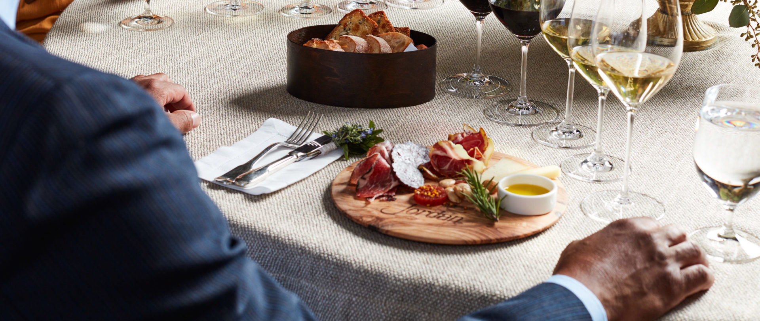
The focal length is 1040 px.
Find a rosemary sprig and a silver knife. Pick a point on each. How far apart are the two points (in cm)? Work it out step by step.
Rosemary sprig: at (482, 194), depth: about 112.1 cm
Silver knife: at (286, 160), depth: about 124.8 cm
Difference across the image: about 22.6 cm
Depth difference = 124.8 - 112.1 = 12.7 cm
Total distance = sqrt(difference across the image^2 + depth difference^2) = sqrt(22.6^2 + 12.7^2) = 25.9 cm
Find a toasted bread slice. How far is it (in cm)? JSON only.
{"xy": [353, 26], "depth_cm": 152.1}
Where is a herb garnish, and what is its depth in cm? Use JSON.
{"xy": [356, 137], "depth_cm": 128.8}
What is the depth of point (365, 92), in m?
1.427
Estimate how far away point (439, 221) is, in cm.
111.5
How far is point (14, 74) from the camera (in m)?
0.809
